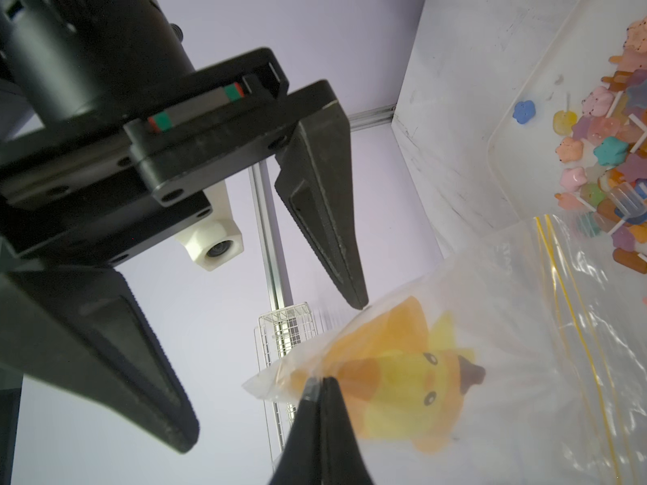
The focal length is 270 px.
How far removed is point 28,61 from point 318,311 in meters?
0.569

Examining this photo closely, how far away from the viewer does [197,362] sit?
582 millimetres

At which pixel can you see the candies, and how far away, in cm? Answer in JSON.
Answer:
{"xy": [632, 168], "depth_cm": 22.7}

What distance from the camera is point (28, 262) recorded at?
0.074m

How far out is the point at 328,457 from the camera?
6.3cm

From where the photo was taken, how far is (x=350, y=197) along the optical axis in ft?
0.363

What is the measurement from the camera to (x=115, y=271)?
10.9 cm

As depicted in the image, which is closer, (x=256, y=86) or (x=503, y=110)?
(x=256, y=86)

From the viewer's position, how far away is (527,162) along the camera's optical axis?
0.337 metres

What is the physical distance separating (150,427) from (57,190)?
70 mm

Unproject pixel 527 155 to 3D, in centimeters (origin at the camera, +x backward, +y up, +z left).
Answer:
(-33.3, 10.1, -25.4)

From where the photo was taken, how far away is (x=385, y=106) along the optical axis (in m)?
0.742

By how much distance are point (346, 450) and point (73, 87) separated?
11.8cm

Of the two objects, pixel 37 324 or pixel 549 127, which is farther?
pixel 549 127

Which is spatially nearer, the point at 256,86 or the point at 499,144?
the point at 256,86

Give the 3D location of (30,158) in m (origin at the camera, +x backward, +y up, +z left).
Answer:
(-0.070, 0.020, 0.075)

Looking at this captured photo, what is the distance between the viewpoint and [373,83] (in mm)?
671
